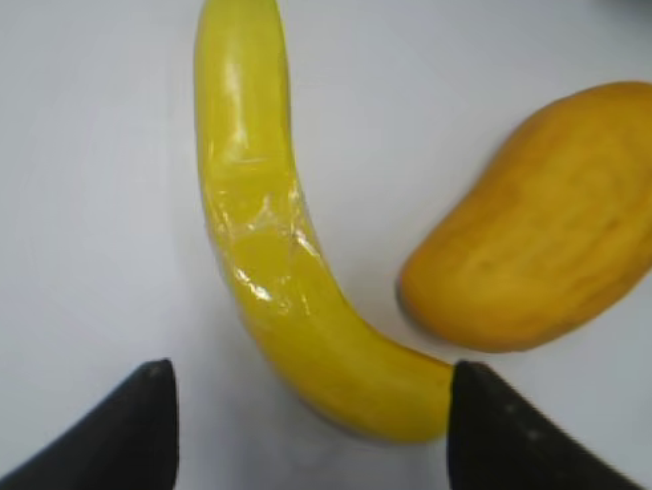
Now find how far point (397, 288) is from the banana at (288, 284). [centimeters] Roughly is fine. about 6cm
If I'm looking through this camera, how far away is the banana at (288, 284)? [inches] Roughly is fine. about 9in
